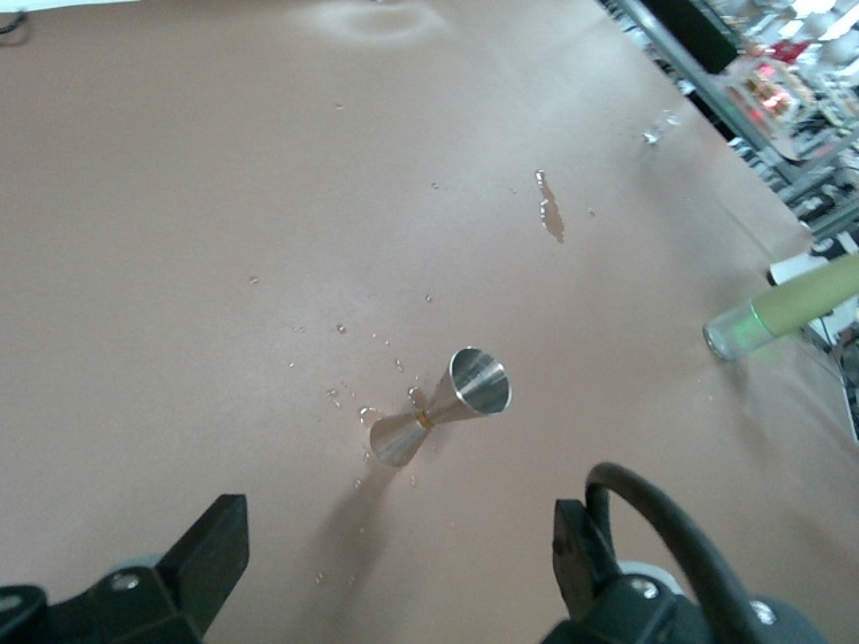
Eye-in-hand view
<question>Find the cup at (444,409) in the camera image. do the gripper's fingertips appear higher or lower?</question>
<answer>Lower</answer>
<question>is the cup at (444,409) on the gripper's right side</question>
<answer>Yes</answer>
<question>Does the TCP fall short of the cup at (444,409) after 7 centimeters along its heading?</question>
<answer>Yes</answer>
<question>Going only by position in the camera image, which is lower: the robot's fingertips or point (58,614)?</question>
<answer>Point (58,614)</answer>
